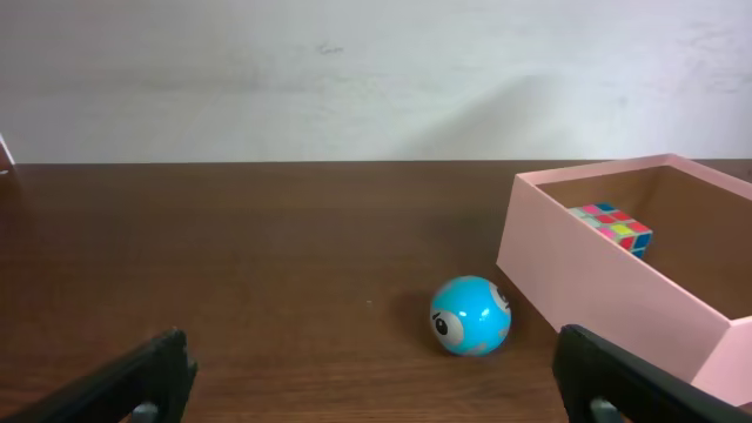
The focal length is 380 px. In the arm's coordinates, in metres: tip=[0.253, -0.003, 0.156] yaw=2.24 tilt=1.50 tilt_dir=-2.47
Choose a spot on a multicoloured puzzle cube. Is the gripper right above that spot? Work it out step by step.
Multicoloured puzzle cube: pixel (615, 223)
Where the gripper would land: below the image
Error right in the image ≈ 0.223 m
Error up in the image ≈ 0.235 m
Image right, in the arm's axes = (cos(yaw), sin(yaw)) = (cos(2.24), sin(2.24)) = (-0.620, 0.784)
Image up, in the arm's axes = (-sin(yaw), cos(yaw)) = (-0.784, -0.620)
Move = error right × image right + error up × image up = 0.223 × (-0.620, 0.784) + 0.235 × (-0.784, -0.620) = (-0.323, 0.029) m
Target = tip + move = (0.253, -0.003) + (-0.323, 0.029) = (-0.070, 0.026) m
Distance to move = √((-0.323)² + 0.029²) = 0.324 m
Lined up (within 0.02 m)? 0.324 ≥ 0.02, so no
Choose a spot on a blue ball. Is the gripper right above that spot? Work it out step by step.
Blue ball: pixel (471, 313)
Where the gripper would land: below the image
Error right in the image ≈ 0.068 m
Error up in the image ≈ 0.129 m
Image right, in the arm's axes = (cos(yaw), sin(yaw)) = (cos(2.24), sin(2.24)) = (-0.620, 0.784)
Image up, in the arm's axes = (-sin(yaw), cos(yaw)) = (-0.784, -0.620)
Move = error right × image right + error up × image up = 0.068 × (-0.620, 0.784) + 0.129 × (-0.784, -0.620) = (-0.143, -0.027) m
Target = tip + move = (0.253, -0.003) + (-0.143, -0.027) = (0.110, -0.030) m
Distance to move = √((-0.143)² + (-0.027)²) = 0.146 m
Lined up (within 0.02 m)? 0.146 ≥ 0.02, so no
